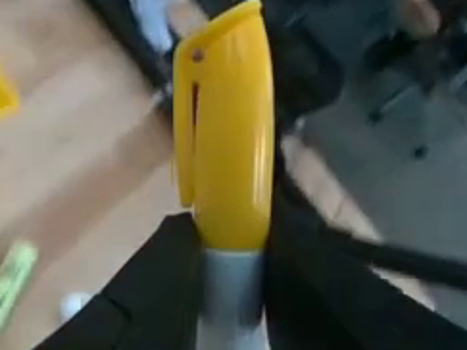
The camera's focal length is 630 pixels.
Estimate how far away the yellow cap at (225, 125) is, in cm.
10.1
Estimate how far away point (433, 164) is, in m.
3.413
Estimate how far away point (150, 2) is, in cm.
64.0
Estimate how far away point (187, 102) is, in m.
0.098
